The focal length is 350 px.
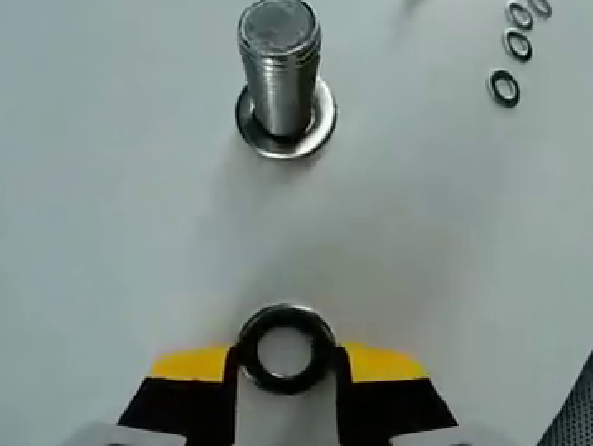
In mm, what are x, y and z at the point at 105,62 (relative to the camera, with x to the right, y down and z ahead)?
(-91, -75, 136)

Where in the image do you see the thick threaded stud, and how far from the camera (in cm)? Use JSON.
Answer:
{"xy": [282, 63], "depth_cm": 7.2}

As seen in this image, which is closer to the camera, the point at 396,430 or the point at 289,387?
the point at 396,430

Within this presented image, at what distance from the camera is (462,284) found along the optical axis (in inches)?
5.24

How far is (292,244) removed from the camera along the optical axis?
133mm

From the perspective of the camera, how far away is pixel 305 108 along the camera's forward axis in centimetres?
10.5

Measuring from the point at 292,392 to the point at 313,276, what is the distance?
1.88 inches

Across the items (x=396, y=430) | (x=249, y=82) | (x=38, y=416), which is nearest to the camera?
(x=396, y=430)

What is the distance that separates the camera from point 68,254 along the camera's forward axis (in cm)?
12.9

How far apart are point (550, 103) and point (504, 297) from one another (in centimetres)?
10.3

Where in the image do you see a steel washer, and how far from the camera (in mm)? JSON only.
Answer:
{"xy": [287, 350], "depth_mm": 130}

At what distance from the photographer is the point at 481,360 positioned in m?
0.131

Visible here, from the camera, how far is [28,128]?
13.2 centimetres

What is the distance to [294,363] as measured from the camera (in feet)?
0.425

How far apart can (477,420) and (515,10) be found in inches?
8.48

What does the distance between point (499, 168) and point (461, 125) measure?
2.6 cm

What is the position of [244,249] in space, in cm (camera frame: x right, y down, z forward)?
(-2.0, 1.0, 13.2)

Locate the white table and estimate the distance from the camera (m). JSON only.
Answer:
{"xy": [60, 121], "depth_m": 0.133}

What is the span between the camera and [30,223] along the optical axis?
130mm
